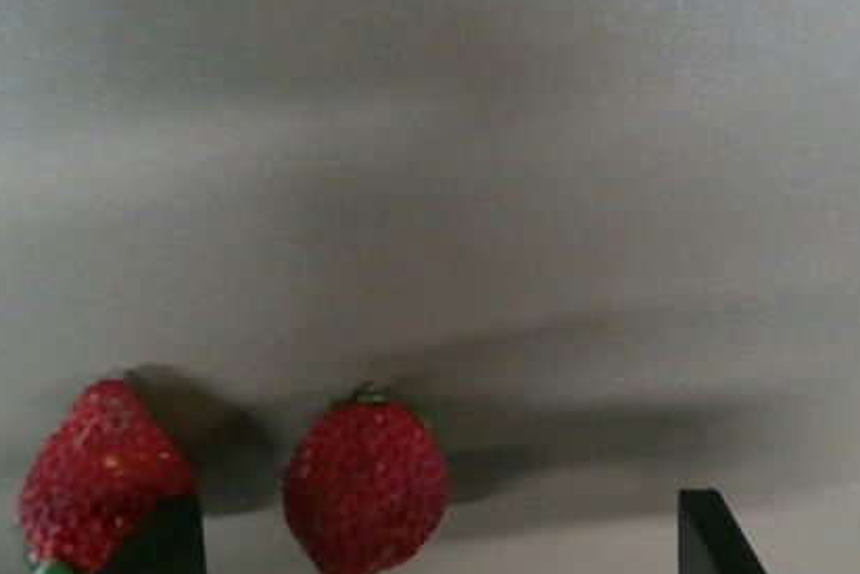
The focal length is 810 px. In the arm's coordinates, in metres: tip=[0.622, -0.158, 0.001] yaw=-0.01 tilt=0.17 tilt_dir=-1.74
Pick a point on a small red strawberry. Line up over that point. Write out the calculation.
Small red strawberry: at (368, 476)
Where the gripper would land: (442, 508)
Error right in the picture ≈ -0.013 m
Error up in the picture ≈ 0.012 m
Picture right, in the arm's axes = (cos(yaw), sin(yaw)) = (cos(-0.01), sin(-0.01)) = (1.000, -0.010)
Picture up, in the arm's axes = (-sin(yaw), cos(yaw)) = (0.010, 1.000)
Move = error right * picture right + error up * picture up = -0.013 * (1.000, -0.010) + 0.012 * (0.010, 1.000) = (-0.013, 0.012) m
New position = tip + move = (0.622, -0.158) + (-0.013, 0.012) = (0.609, -0.146) m
Distance to move = sqrt((-0.013)^2 + 0.012^2) = 0.018 m
Lined up before the move (within 0.02 m)? 0.018 < 0.02, so yes
